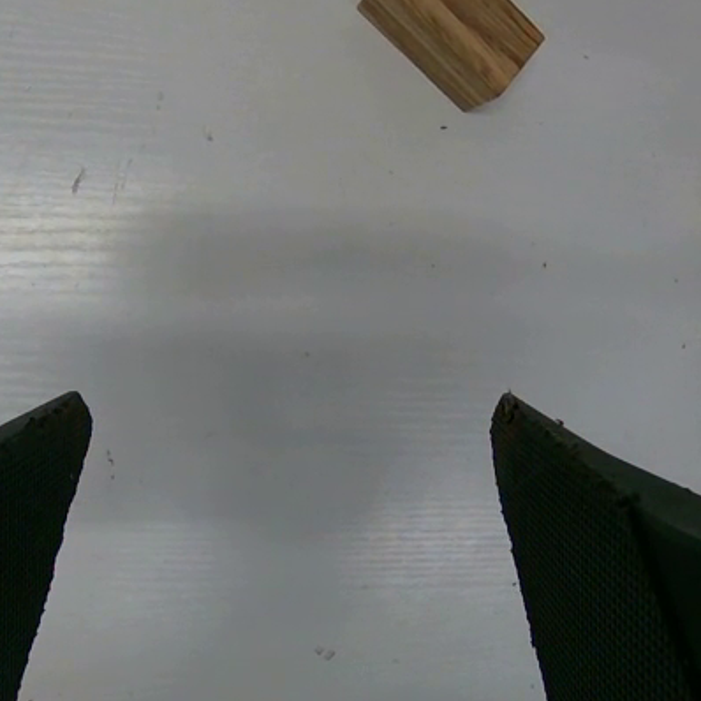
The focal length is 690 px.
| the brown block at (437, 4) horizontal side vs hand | right |
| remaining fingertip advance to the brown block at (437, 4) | 6.2in |
